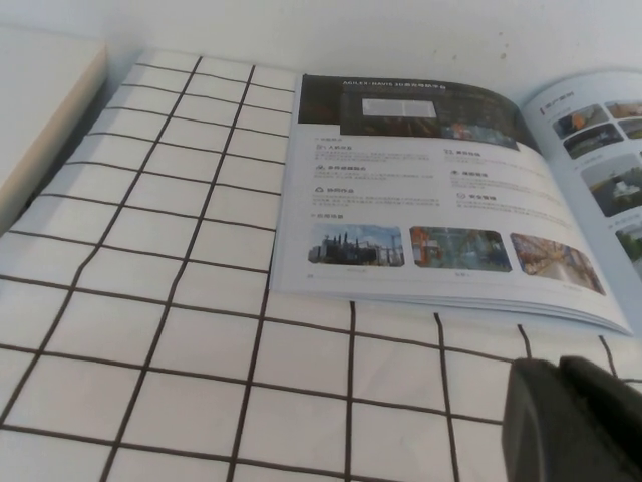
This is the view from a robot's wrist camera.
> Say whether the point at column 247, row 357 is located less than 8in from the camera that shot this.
No.
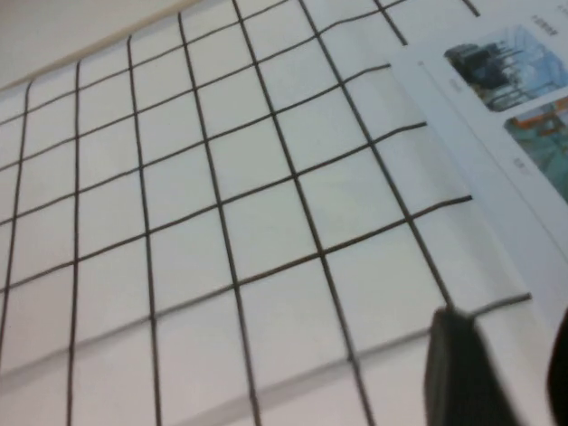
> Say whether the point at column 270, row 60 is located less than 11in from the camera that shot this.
No.
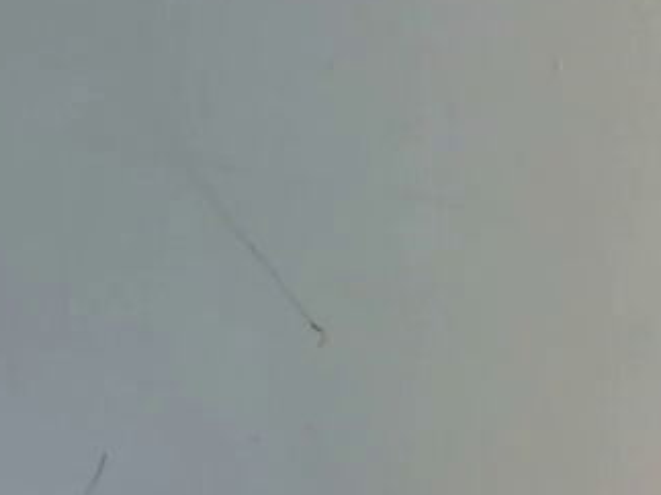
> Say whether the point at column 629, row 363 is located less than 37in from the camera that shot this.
Yes.
